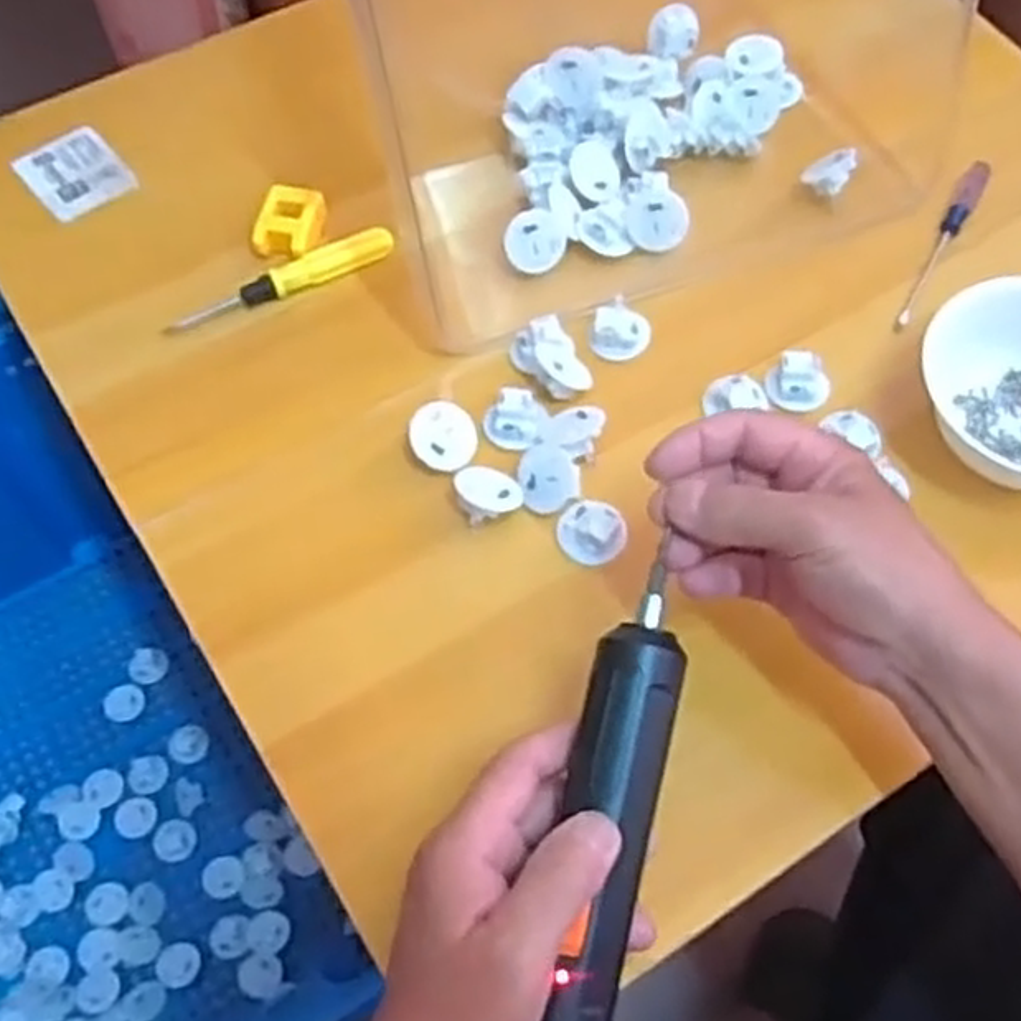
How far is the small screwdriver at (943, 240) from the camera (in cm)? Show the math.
Edge pixels: (983, 160), (898, 333)
Real size across the line of sight ≈ 10.7 cm
Apparent size = √((983 - 898)² + (333 - 160)²) = 193 px
Focal length ≈ 1140 px
Depth = focal length × real size / apparent size = 1140 × 10.7 / 193 = 63.2 cm
